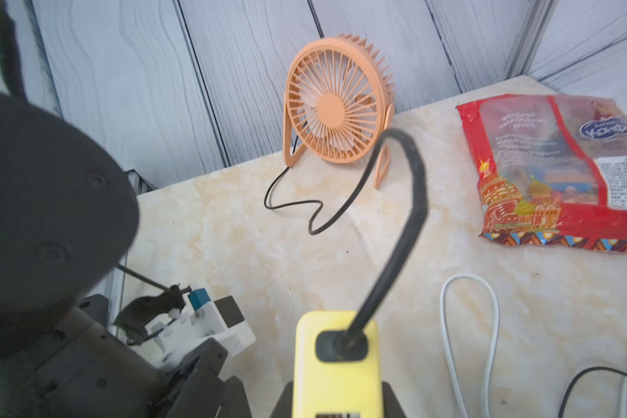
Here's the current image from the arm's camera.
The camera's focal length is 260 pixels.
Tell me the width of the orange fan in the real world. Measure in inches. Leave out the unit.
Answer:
5.2
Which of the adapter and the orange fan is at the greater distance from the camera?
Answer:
orange fan
